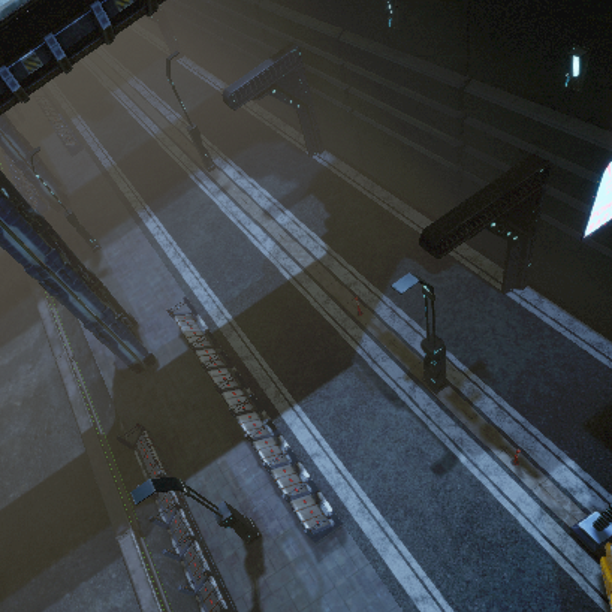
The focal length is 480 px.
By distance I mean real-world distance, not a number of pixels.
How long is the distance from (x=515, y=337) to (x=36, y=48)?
15.6 meters

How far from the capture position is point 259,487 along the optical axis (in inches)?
591

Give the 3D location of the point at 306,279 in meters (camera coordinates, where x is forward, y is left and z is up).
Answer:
(20.16, 0.12, 0.98)

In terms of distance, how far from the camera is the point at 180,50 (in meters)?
35.7

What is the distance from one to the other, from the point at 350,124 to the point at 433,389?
11.8m

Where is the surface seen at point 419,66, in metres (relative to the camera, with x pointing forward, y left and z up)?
(16.07, -3.22, 6.97)

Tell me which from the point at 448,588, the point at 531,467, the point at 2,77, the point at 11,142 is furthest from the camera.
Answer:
the point at 11,142

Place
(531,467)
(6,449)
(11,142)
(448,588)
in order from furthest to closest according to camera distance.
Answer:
(11,142) → (6,449) → (531,467) → (448,588)

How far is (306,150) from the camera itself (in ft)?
83.4

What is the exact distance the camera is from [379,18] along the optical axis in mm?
16586

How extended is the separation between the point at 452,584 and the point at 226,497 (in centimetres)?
709

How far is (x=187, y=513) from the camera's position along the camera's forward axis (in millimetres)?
14572

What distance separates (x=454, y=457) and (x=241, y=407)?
6981 mm

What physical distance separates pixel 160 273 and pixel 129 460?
919 cm

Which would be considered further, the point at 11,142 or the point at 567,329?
the point at 11,142

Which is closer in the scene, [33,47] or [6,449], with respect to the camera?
[33,47]

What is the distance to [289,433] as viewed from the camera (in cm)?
1598

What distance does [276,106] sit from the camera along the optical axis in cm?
2768

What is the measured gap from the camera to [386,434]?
15.2 meters

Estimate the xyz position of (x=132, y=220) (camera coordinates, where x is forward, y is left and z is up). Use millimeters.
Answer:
(25948, 9562, 4536)

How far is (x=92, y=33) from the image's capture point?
1232 centimetres

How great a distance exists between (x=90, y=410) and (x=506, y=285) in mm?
17066
